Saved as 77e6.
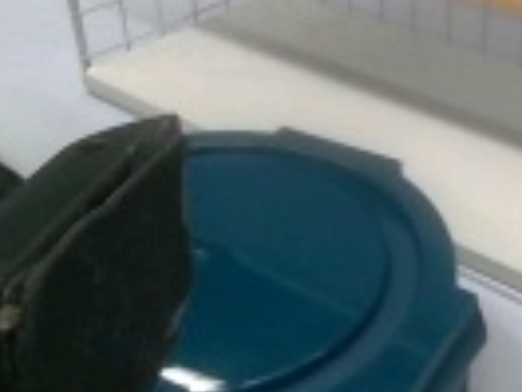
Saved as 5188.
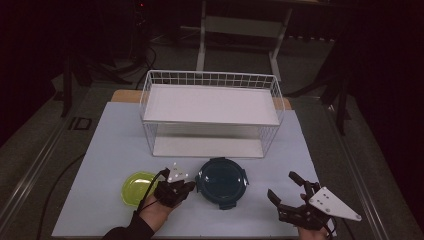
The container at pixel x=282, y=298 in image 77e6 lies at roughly two hundred forty-two millimetres from the camera.
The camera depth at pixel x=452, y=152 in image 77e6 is three hundred ninety-six millimetres.
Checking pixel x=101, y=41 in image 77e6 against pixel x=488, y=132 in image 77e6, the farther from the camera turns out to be pixel x=101, y=41 in image 77e6.
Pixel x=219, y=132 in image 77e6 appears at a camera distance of three hundred twenty-one millimetres.
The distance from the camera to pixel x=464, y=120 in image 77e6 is four hundred eighteen millimetres.
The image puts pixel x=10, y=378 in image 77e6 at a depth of sixty-eight millimetres.
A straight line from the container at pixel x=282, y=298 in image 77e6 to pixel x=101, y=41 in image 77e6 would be three hundred fifty-four millimetres long.
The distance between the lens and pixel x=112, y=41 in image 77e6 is five hundred fifty-six millimetres.
